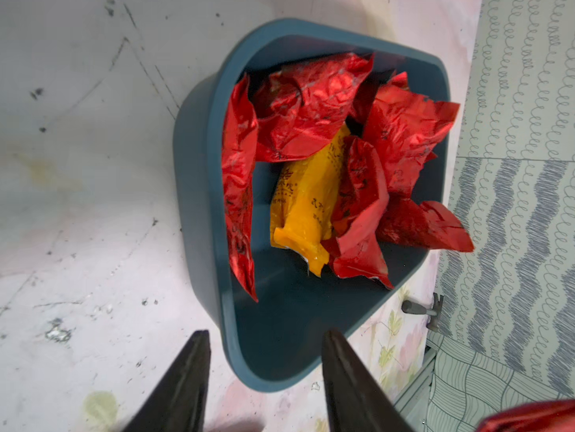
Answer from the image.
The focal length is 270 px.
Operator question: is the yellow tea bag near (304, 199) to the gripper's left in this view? nope
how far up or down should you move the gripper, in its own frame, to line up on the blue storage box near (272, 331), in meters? down 0.06 meters
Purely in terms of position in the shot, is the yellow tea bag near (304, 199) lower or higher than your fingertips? higher
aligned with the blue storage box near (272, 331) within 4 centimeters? nope
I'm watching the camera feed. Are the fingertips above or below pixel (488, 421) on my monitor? above
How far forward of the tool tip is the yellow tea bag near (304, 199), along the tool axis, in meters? 0.09 meters
